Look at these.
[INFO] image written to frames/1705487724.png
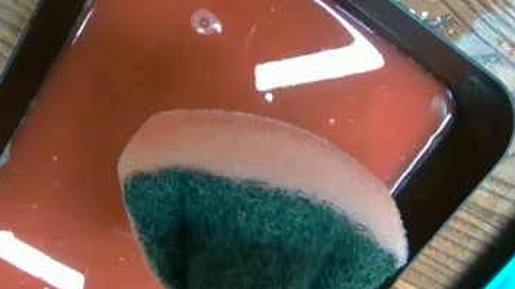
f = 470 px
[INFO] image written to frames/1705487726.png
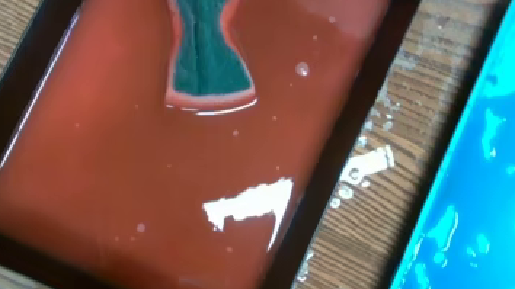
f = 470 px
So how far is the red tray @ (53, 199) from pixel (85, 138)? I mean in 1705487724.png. 3.6 cm
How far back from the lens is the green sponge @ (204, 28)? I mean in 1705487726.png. 26.8 cm
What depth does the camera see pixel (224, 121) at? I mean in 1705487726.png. 29.1 cm
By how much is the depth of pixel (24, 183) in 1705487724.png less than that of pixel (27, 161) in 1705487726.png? 4.6 cm
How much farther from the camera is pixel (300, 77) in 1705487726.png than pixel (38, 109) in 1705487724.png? 8.9 cm
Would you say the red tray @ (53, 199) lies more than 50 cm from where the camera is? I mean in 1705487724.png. no
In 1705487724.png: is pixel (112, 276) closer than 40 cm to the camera yes
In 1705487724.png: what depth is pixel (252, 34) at 21.5 cm
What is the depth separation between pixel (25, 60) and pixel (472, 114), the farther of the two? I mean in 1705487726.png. 6.6 cm
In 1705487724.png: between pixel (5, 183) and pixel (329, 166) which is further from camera pixel (5, 183)
